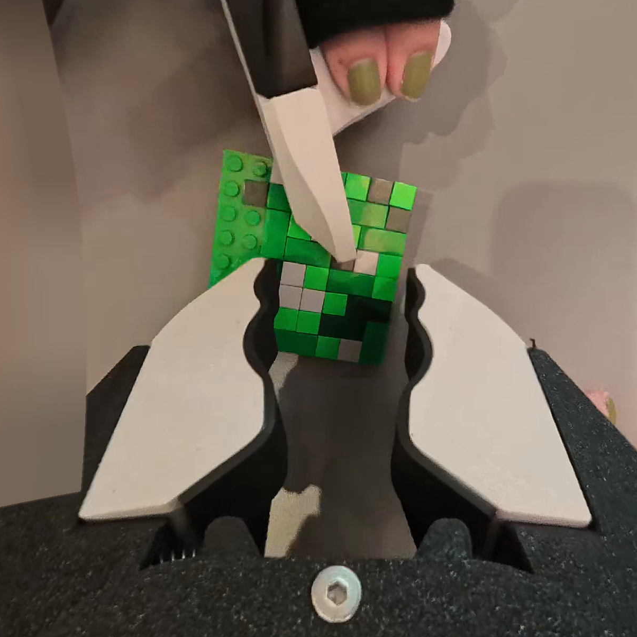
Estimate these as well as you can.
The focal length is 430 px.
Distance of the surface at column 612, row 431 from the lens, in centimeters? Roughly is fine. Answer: 7 cm
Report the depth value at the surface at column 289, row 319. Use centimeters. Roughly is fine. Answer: 15 cm
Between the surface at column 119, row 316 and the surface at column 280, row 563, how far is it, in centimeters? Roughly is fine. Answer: 15 cm
